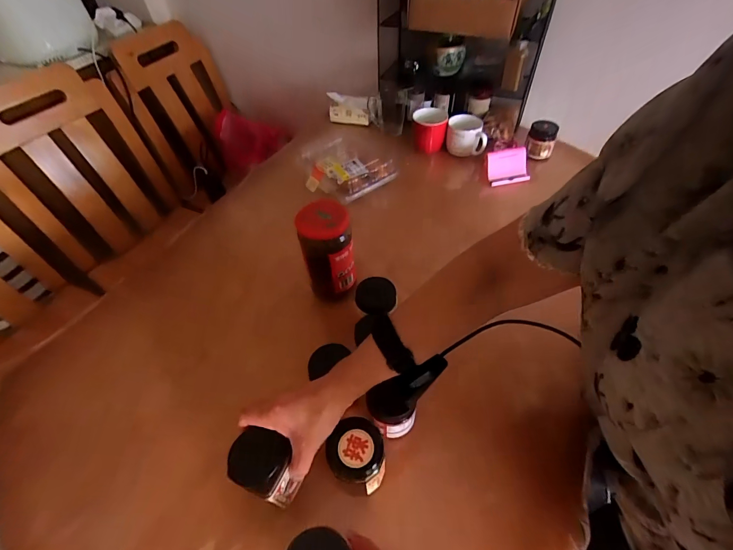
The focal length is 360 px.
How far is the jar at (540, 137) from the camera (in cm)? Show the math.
Opposite edges: (541, 119), (541, 160)
True span: about 10.5 cm
Span in the image = 160 - 119 = 41 px
Distance = focal length * true span / span in the image = 360 * 10.5 / 41 = 92.2 cm
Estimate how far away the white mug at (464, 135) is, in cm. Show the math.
Opposite edges: (466, 113), (466, 157)
True span: about 11.6 cm
Span in the image = 157 - 113 = 44 px
Distance = focal length * true span / span in the image = 360 * 11.6 / 44 = 94.9 cm
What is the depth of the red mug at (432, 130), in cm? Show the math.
Opposite edges: (430, 107), (430, 154)
True span: about 12.6 cm
Span in the image = 154 - 107 = 47 px
Distance = focal length * true span / span in the image = 360 * 12.6 / 47 = 96.5 cm
